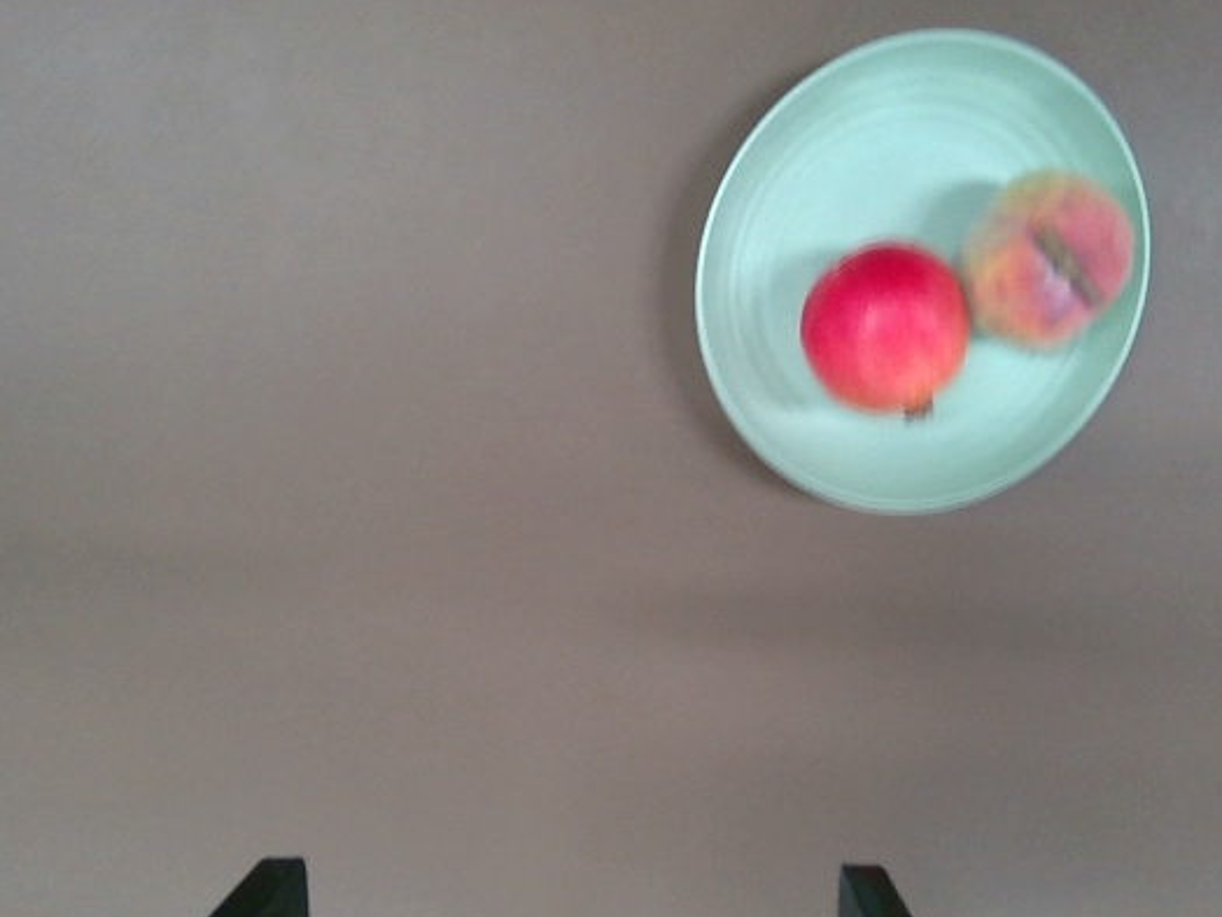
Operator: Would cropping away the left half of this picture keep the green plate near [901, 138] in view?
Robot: yes
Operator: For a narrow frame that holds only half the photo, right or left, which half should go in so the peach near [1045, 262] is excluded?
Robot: left
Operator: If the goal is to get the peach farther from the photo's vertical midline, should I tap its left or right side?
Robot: left
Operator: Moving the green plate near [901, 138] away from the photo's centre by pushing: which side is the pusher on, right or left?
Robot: left
